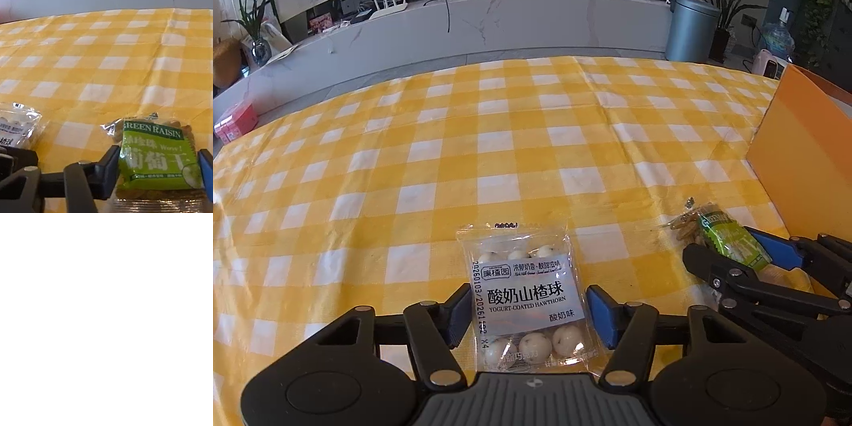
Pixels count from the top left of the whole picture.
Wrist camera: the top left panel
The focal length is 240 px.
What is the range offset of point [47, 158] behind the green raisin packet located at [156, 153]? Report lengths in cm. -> around 6.9 cm
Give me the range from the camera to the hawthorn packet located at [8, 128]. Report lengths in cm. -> around 19.6 cm
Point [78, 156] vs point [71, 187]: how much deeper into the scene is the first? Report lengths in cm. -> around 10.6 cm
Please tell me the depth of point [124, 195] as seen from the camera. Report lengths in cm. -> around 12.9 cm
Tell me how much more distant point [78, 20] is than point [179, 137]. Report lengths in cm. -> around 28.2 cm
